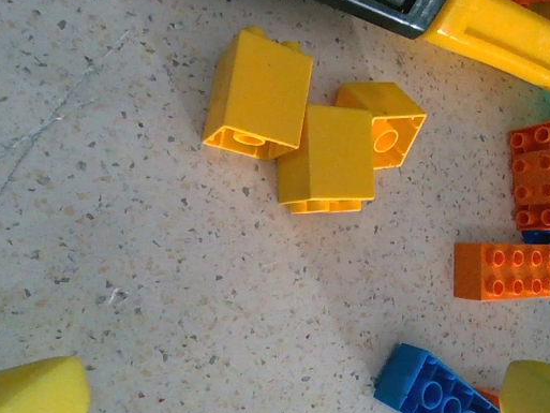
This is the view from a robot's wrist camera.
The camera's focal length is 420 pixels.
Q: On the screen, to get to the blue brick near column 417, row 385, which vertical direction does the small yellow lego near column 259, row 92 need to take?
A: down
B: up
A: A
Q: Compared to the blue brick near column 417, row 385, does the small yellow lego near column 259, row 92 lie to the left or the right in this wrist-camera image?
A: right
B: left
A: B
